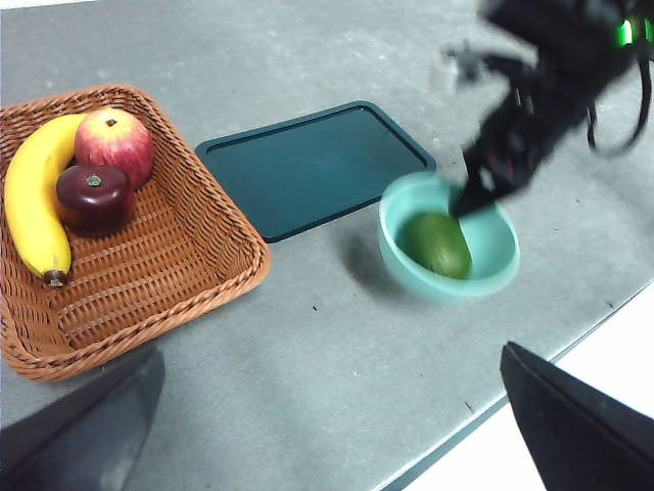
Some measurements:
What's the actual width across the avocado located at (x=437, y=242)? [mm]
55
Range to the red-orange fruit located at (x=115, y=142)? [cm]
41.9
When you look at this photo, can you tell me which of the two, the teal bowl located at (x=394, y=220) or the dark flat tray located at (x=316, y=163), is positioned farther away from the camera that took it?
dark flat tray
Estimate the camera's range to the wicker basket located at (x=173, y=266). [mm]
423
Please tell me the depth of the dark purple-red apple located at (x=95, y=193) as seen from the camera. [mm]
387
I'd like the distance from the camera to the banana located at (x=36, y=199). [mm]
393
